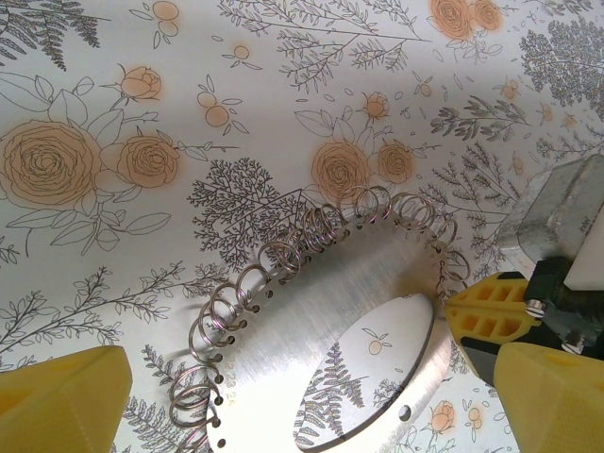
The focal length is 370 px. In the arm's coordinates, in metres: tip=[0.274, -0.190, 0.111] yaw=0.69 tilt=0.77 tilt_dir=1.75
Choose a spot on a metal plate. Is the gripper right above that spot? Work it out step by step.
Metal plate: at (384, 261)
Going straight down, the gripper lands at: (228, 333)
Offset right in the image ≈ 0.093 m
Offset up in the image ≈ 0.037 m
Image right, in the arm's axes = (cos(yaw), sin(yaw)) = (cos(0.69), sin(0.69)) = (0.771, 0.637)
Image up, in the arm's axes = (-sin(yaw), cos(yaw)) = (-0.637, 0.771)
Move = offset right × image right + offset up × image up = 0.093 × (0.771, 0.637) + 0.037 × (-0.637, 0.771) = (0.048, 0.088) m
Target = tip + move = (0.274, -0.190) + (0.048, 0.088) = (0.322, -0.102) m
Distance to move = √(0.048² + 0.088²) = 0.100 m
Lined up (within 0.02 m)? 0.100 ≥ 0.02, so no
